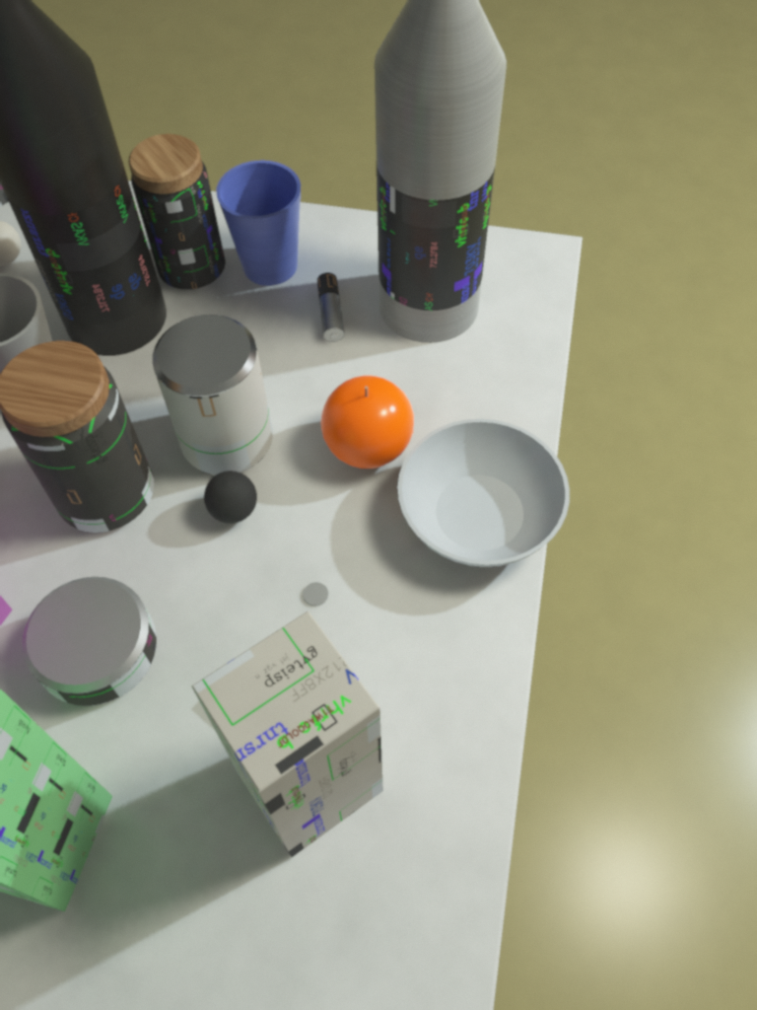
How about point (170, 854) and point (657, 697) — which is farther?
point (657, 697)

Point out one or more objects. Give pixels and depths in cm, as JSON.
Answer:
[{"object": "box", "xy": [298, 731], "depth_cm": 46.2}]

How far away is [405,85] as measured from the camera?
60.5cm

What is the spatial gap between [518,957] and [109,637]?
0.735 metres

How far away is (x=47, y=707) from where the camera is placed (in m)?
0.644

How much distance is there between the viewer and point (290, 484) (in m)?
0.733

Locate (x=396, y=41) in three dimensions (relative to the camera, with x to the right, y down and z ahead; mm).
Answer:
(12, -296, 601)

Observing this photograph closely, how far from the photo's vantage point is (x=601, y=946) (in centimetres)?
111.1

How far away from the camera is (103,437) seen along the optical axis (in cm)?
62.6

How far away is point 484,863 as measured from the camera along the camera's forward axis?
23.17 inches

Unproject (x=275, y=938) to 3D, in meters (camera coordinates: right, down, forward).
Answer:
(-0.062, 0.262, 0.568)

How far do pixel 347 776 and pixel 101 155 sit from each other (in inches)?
17.76

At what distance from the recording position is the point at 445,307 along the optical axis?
768 mm

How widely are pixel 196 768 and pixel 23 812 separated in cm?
14.7

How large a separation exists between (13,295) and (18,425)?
0.189 m

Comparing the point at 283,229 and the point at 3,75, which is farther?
the point at 283,229

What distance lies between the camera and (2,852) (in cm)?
47.7

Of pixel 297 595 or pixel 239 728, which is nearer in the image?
pixel 239 728
